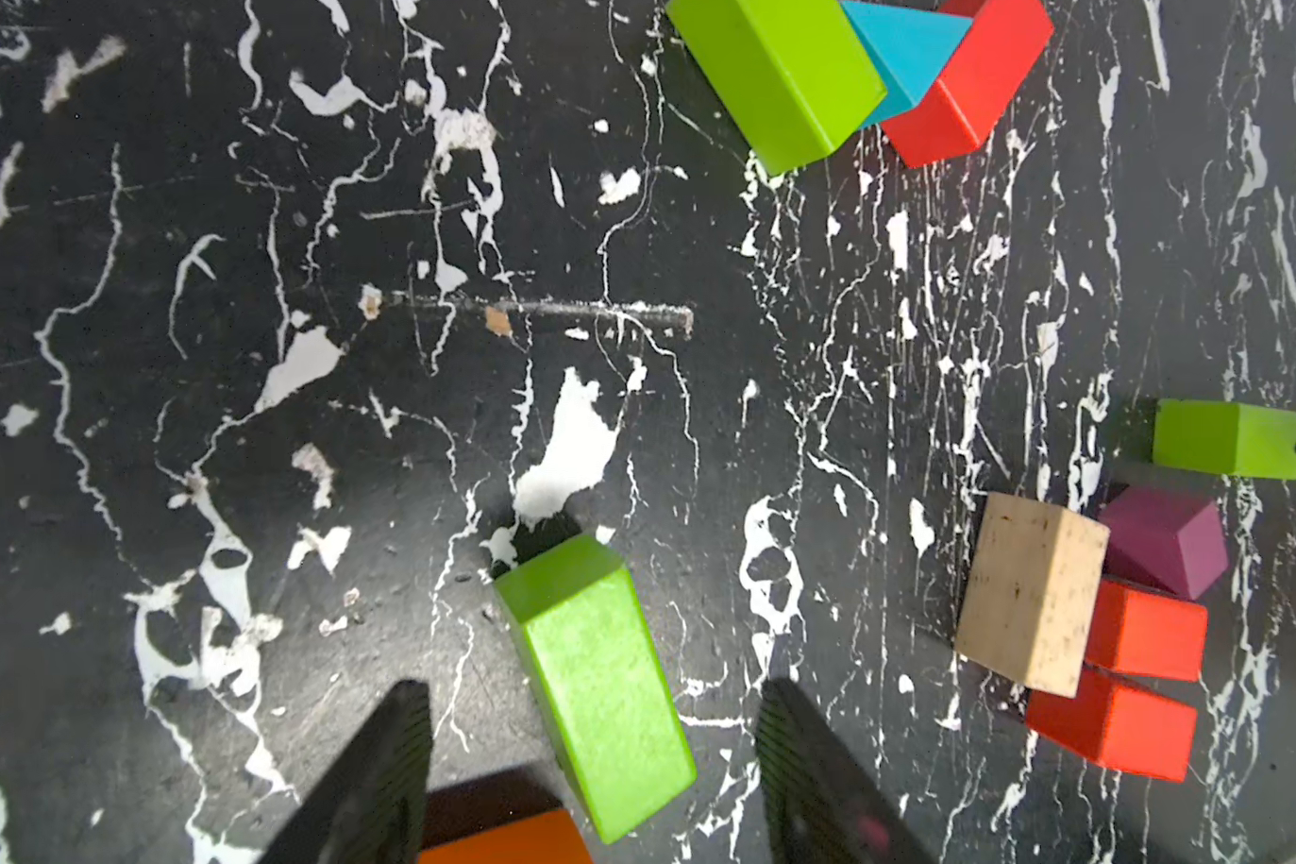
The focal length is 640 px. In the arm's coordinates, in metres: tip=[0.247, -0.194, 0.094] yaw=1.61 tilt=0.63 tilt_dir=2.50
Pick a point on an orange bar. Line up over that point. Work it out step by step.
Orange bar: pixel (1143, 626)
Where the gripper would land: (470, 562)
Error right in the picture ~ 0.244 m
Error up in the picture ~ -0.044 m
Picture right, in the arm's axes = (cos(yaw), sin(yaw)) = (cos(1.61), sin(1.61)) = (-0.039, 0.999)
Picture up, in the arm's axes = (-sin(yaw), cos(yaw)) = (-0.999, -0.039)
Move = error right * picture right + error up * picture up = 0.244 * (-0.039, 0.999) + (-0.044) * (-0.999, -0.039) = (0.034, 0.245) m
New position = tip + move = (0.247, -0.194) + (0.034, 0.245) = (0.281, 0.051) m
Distance to move = sqrt(0.034**2 + 0.245**2) = 0.247 m
Lined up before the move (within 0.02 m)? 0.247 >= 0.02, so no
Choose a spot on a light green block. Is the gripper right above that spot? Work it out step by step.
Light green block: pixel (1219, 437)
Where the gripper would land: (470, 562)
Error right in the picture ~ 0.308 m
Error up in the picture ~ 0.019 m
Picture right, in the arm's axes = (cos(yaw), sin(yaw)) = (cos(1.61), sin(1.61)) = (-0.039, 0.999)
Picture up, in the arm's axes = (-sin(yaw), cos(yaw)) = (-0.999, -0.039)
Move = error right * picture right + error up * picture up = 0.308 * (-0.039, 0.999) + 0.019 * (-0.999, -0.039) = (-0.031, 0.307) m
New position = tip + move = (0.247, -0.194) + (-0.031, 0.307) = (0.216, 0.113) m
Distance to move = sqrt((-0.031)**2 + 0.307**2) = 0.309 m
Lined up (within 0.02 m)? 0.309 >= 0.02, so no
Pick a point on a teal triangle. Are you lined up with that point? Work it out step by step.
Teal triangle: pixel (911, 41)
Where the gripper would land: (470, 562)
Error right in the picture ~ 0.125 m
Error up in the picture ~ 0.139 m
Picture right, in the arm's axes = (cos(yaw), sin(yaw)) = (cos(1.61), sin(1.61)) = (-0.039, 0.999)
Picture up, in the arm's axes = (-sin(yaw), cos(yaw)) = (-0.999, -0.039)
Move = error right * picture right + error up * picture up = 0.125 * (-0.039, 0.999) + 0.139 * (-0.999, -0.039) = (-0.144, 0.119) m
New position = tip + move = (0.247, -0.194) + (-0.144, 0.119) = (0.103, -0.075) m
Distance to move = sqrt((-0.144)**2 + 0.119**2) = 0.187 m
Lined up (within 0.02 m)? 0.187 >= 0.02, so no
